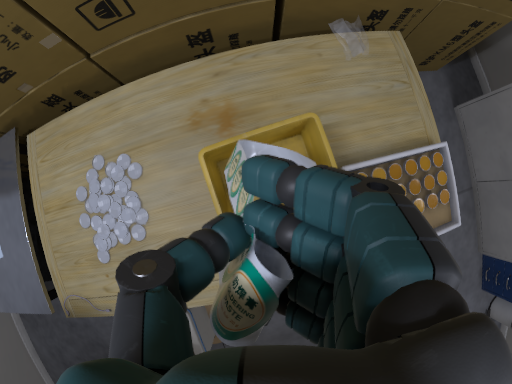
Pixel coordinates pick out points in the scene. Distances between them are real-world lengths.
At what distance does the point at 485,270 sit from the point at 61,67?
294.9 centimetres

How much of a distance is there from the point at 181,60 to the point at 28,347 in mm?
2948

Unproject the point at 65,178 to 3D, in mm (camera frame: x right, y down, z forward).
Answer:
(-708, -50, 756)

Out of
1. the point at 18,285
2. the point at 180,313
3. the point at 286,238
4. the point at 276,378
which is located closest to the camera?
the point at 276,378

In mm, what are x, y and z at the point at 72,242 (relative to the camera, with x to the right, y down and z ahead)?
(-682, 188, 758)

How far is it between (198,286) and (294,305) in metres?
0.062

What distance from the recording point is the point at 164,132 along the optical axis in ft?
2.468

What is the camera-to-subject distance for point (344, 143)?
0.748 metres

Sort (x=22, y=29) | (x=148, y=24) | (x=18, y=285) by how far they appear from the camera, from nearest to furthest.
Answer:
1. (x=22, y=29)
2. (x=148, y=24)
3. (x=18, y=285)

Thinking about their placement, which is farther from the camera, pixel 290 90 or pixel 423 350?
pixel 290 90

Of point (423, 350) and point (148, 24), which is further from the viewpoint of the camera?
point (148, 24)

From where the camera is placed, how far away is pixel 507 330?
139.3 centimetres

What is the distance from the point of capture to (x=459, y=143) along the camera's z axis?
148.8 centimetres

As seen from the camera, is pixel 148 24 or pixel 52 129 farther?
pixel 52 129

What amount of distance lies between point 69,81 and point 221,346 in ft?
5.719

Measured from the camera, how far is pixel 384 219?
69 mm

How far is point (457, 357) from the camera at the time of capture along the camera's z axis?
2.4 cm

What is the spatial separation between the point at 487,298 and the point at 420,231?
2717 millimetres

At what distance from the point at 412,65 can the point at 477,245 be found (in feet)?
5.616

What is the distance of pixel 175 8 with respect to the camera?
0.573 m

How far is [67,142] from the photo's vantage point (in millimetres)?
755

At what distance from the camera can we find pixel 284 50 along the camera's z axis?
2.452ft

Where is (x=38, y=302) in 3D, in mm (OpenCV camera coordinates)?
(-937, 476, 732)
